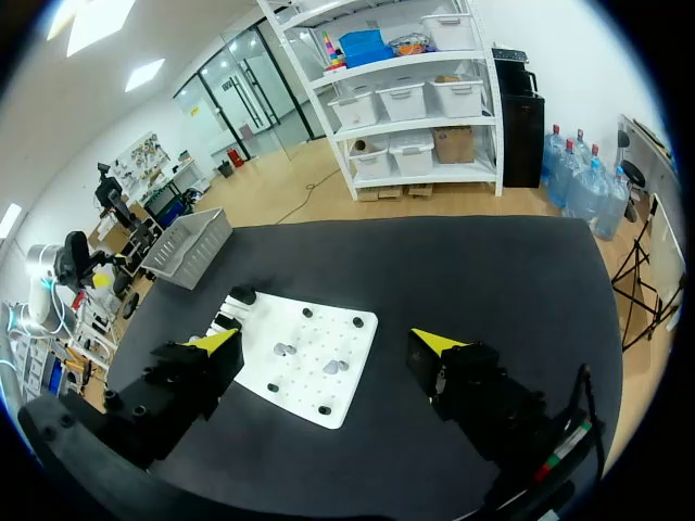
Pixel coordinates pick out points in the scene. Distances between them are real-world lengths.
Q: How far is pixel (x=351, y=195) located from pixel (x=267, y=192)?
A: I'd say 1.21m.
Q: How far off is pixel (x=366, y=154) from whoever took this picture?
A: Depth: 1.48m.
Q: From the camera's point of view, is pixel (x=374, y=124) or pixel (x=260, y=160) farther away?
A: Pixel (x=260, y=160) is the farther one.
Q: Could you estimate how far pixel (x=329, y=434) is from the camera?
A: I'd say 0.20m.
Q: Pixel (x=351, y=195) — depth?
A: Depth: 1.95m.
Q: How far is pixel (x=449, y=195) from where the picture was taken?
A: Somewhere near 1.50m.
